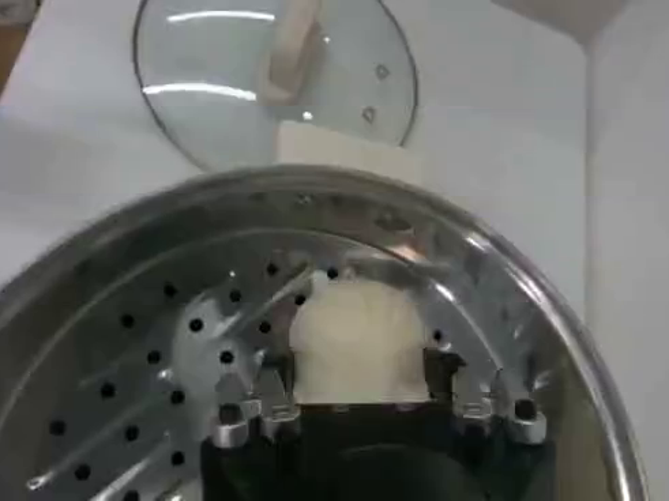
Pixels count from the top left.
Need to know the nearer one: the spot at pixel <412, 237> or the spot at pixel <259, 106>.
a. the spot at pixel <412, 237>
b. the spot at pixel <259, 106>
a. the spot at pixel <412, 237>
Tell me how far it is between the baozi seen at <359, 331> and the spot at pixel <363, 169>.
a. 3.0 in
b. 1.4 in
a. 3.0 in
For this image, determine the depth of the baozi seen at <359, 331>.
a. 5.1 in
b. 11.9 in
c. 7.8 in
c. 7.8 in
